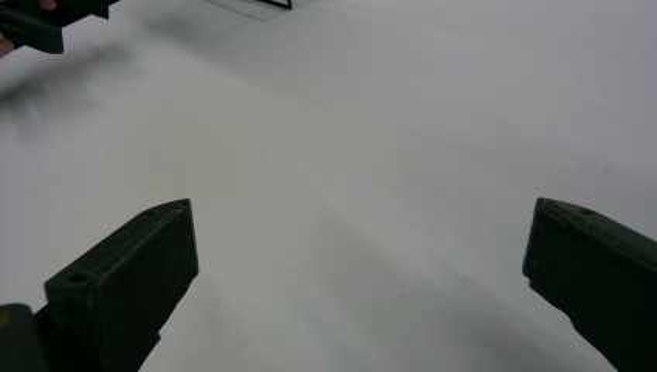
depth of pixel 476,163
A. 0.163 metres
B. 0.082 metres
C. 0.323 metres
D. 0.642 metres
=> A
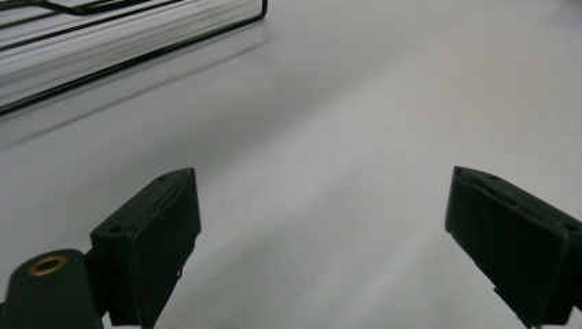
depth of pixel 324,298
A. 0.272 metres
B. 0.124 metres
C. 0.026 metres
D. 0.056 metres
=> B
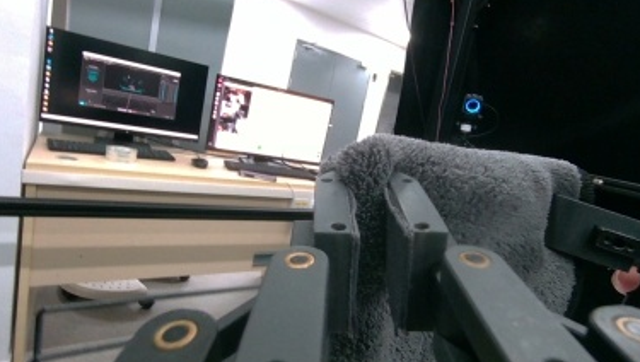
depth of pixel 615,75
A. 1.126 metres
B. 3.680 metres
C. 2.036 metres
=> A
